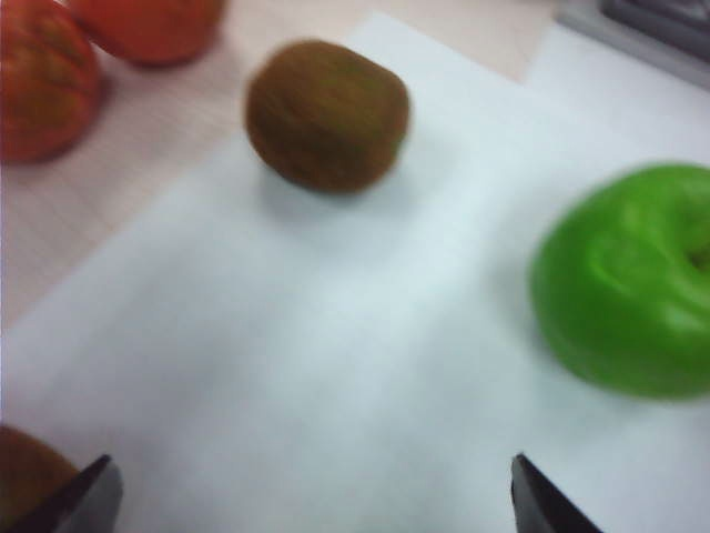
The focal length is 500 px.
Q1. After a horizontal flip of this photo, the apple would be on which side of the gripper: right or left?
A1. Left

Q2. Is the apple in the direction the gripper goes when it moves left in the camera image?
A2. No

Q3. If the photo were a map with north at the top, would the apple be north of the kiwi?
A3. No

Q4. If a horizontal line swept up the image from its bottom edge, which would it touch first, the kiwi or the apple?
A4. The apple

